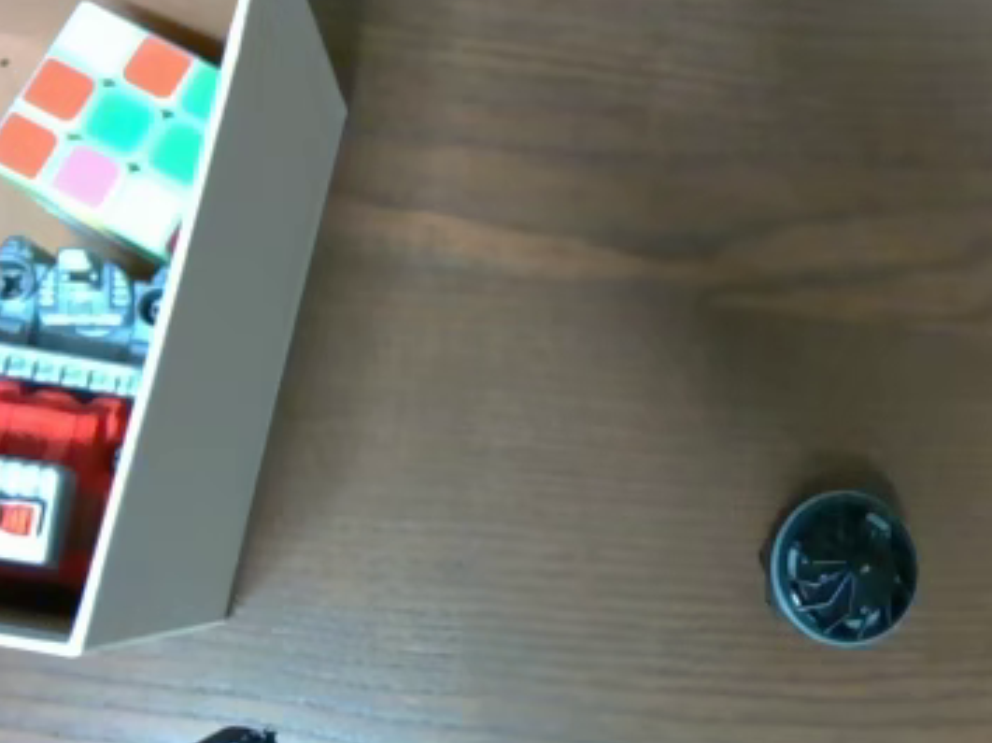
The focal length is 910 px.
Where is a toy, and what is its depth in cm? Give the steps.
Pixel: (96, 144)
Opposite edges: (68, 218), (158, 37)
Size in pixels = √((158 − 68)² + (218 − 37)²) = 202 px
Physical size ≈ 5.8 cm
Distance = focal length × physical size / size in pixels = 910 × 5.8 / 202 = 26.1 cm
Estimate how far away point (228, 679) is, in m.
0.298
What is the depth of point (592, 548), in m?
0.319
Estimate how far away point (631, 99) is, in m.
0.336
